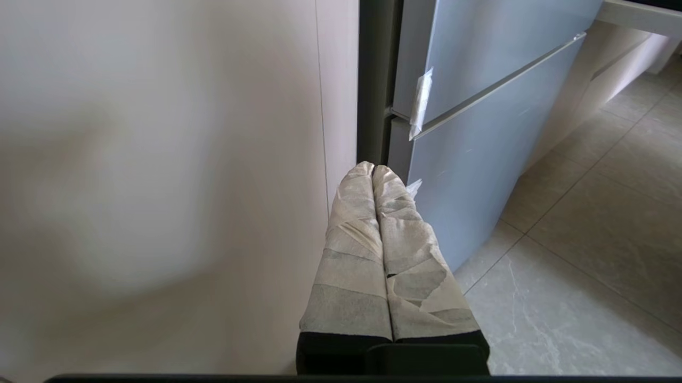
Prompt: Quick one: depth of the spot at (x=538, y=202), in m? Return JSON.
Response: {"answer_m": 1.445}

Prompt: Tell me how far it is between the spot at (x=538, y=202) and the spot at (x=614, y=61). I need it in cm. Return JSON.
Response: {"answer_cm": 69.2}

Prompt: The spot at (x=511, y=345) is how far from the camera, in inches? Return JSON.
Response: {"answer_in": 42.5}

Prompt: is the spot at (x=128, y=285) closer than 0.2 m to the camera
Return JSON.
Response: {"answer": false}

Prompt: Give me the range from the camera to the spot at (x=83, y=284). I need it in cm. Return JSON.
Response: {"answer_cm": 37.2}

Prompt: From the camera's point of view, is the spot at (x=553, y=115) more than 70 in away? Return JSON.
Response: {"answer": false}

